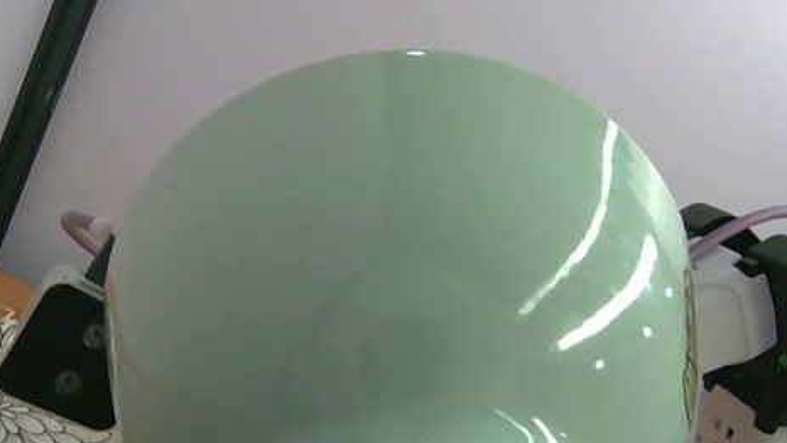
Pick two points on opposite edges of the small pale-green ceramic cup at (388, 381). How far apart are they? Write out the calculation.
Physical size ≈ 9.4 cm
Edges: (118, 399), (690, 361)
Size in pixels = √((690 - 118)² + (399 - 361)²) = 573 px
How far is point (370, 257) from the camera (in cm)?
8.7
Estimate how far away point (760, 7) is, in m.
0.65
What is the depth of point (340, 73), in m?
0.10
